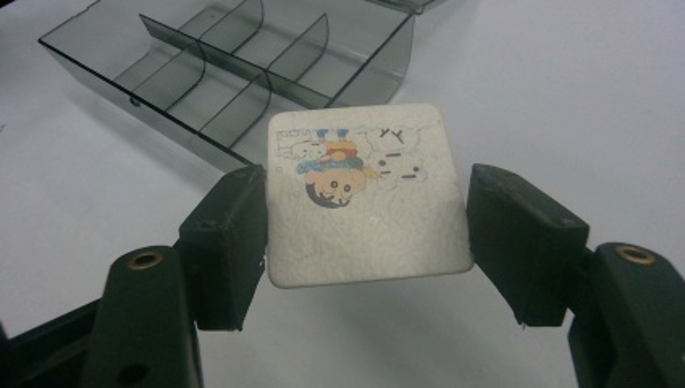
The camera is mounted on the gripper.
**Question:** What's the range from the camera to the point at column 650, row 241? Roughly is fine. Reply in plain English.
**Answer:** Around 158 mm.

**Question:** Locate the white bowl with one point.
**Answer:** This image doesn't seem to have a white bowl in it.

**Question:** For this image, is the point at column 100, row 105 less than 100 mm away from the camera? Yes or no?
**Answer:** No.

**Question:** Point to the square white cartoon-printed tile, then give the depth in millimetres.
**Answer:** column 365, row 194, 95 mm

